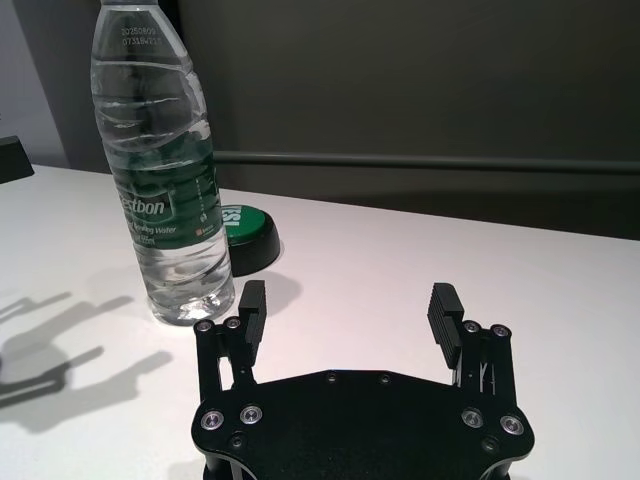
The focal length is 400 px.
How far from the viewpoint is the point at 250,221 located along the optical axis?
35.2 centimetres

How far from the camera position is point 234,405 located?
4.05 inches

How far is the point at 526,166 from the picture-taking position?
0.673 meters

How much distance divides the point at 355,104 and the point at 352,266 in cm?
56.3

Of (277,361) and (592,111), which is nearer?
(277,361)

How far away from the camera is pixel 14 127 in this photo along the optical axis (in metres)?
0.562

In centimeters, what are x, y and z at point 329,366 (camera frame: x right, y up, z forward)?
(0.5, -7.7, 24.9)

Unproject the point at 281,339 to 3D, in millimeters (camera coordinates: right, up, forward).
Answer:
(-28, -66, 271)

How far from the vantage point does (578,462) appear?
0.195m

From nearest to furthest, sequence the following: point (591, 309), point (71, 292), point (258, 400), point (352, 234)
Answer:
point (258, 400) → point (591, 309) → point (71, 292) → point (352, 234)

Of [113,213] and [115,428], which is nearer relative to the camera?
[115,428]

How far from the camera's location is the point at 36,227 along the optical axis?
0.408 metres

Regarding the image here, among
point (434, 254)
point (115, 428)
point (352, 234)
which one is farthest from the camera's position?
point (352, 234)

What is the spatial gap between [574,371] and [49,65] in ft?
2.258

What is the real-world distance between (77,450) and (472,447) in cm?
20.2

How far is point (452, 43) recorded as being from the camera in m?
0.736

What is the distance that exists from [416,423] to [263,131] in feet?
2.762

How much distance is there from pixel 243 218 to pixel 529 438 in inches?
11.68

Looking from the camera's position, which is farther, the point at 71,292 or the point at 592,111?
the point at 592,111

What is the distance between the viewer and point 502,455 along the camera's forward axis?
9.1cm

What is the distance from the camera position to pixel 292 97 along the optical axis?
0.826 m

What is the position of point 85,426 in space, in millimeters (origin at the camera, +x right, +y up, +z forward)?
(-129, -99, 212)

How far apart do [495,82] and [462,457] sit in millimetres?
822
